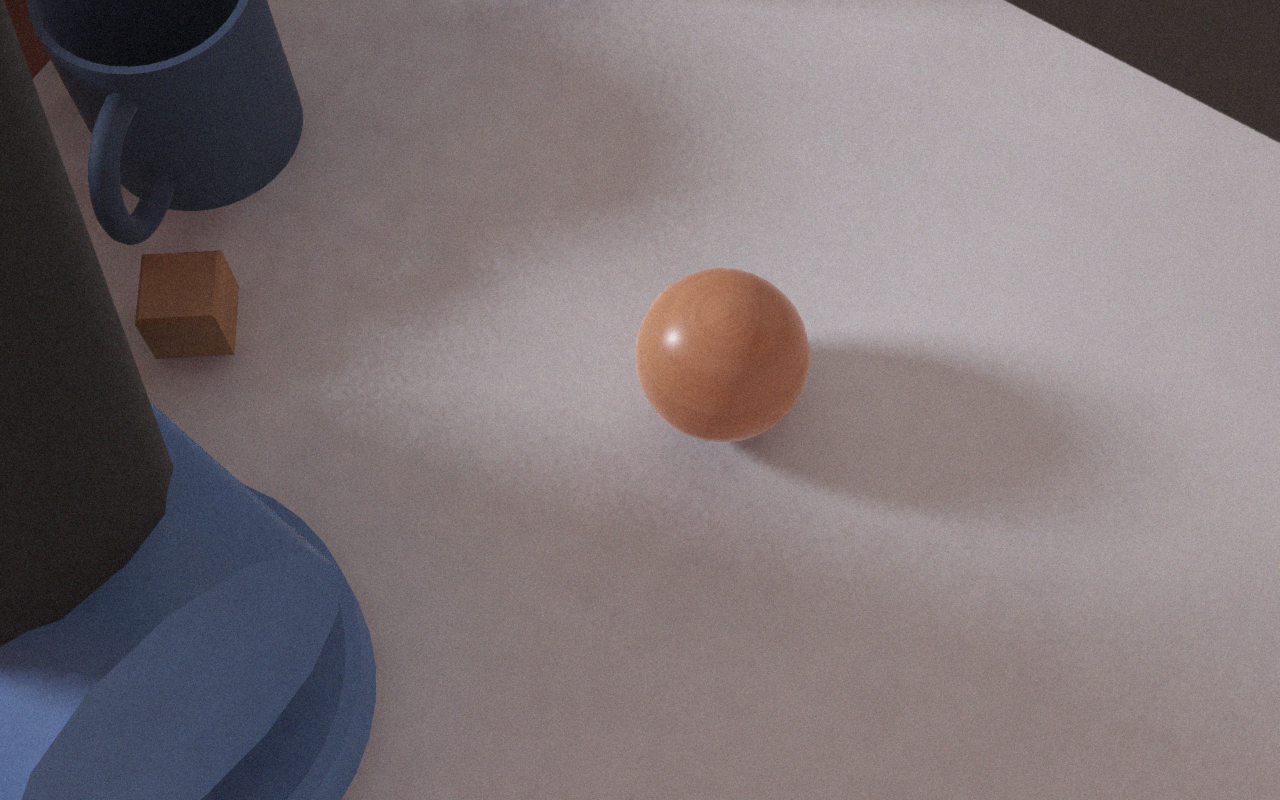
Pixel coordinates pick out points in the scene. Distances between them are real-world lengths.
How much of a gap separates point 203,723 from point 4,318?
0.518ft

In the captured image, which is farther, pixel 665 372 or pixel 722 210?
pixel 722 210

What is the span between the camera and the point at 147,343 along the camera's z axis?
55.1 centimetres

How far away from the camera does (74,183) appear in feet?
1.95

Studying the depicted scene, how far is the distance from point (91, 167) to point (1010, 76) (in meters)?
0.33

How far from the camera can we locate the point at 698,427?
1.686 ft

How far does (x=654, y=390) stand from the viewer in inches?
20.26

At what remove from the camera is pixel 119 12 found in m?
0.58

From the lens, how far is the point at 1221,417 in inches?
21.51

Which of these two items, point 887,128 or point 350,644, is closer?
point 350,644

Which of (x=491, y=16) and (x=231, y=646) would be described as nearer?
(x=231, y=646)

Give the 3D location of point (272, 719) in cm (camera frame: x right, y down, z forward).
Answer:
(-9.9, 8.6, 43.4)

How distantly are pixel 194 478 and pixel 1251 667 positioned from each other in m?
0.33

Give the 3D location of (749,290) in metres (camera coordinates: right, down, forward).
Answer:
(0.034, -0.034, 0.509)

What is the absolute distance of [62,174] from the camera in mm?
289

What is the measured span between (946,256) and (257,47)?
24.9 centimetres

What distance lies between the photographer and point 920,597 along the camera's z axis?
20.47 inches
